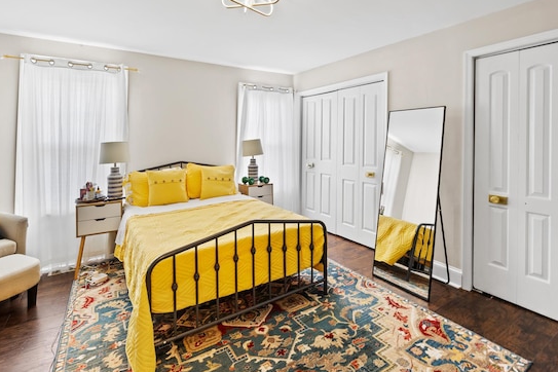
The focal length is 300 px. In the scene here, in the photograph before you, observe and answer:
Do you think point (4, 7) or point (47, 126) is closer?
point (4, 7)

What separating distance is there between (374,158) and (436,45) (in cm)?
143

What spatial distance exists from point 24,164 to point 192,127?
197 cm

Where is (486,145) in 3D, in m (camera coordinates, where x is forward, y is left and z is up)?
(2.86, -1.93, 0.38)

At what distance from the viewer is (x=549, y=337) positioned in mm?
2304

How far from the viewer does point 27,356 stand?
2008mm

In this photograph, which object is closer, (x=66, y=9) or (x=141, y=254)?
(x=141, y=254)

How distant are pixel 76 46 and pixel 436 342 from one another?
4.61 m

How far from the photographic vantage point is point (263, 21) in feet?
9.73

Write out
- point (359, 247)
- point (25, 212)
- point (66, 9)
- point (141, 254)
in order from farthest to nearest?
1. point (359, 247)
2. point (25, 212)
3. point (66, 9)
4. point (141, 254)

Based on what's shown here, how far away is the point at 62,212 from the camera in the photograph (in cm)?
341

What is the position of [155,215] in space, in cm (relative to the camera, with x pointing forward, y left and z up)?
(310, 128, -30)

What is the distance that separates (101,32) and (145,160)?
1.54 meters

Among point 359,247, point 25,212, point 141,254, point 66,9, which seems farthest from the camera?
point 359,247

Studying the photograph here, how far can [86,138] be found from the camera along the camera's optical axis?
3.50 meters

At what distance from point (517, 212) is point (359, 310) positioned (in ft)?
5.36

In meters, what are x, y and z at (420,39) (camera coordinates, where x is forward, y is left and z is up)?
(3.33, -1.55, 1.60)

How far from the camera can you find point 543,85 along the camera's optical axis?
2499 millimetres

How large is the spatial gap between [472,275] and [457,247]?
292 millimetres

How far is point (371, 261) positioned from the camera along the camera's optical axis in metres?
3.73

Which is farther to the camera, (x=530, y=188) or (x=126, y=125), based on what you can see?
(x=126, y=125)

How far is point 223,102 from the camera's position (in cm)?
452

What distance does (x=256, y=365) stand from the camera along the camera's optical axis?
1949mm
